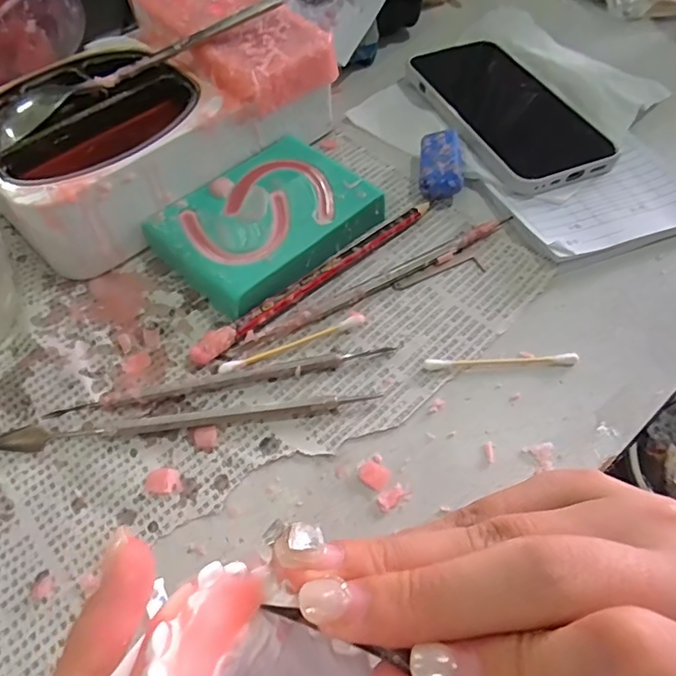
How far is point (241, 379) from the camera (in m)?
0.231
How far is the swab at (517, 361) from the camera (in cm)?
24.2
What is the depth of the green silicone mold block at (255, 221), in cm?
28.3
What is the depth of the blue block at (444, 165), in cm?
30.7
